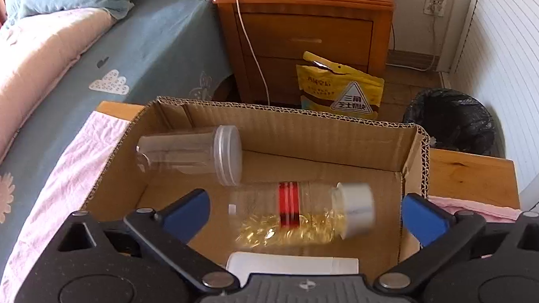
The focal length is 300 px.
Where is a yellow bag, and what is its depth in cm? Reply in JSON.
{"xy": [341, 89], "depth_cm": 81.4}
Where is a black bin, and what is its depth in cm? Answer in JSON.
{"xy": [454, 122], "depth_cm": 77.1}
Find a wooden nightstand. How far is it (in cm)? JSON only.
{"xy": [313, 18], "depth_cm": 73.3}
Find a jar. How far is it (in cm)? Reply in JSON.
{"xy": [189, 153], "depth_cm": 24.9}
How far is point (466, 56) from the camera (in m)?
1.012
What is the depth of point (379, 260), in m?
0.213
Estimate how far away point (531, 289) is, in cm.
4.3
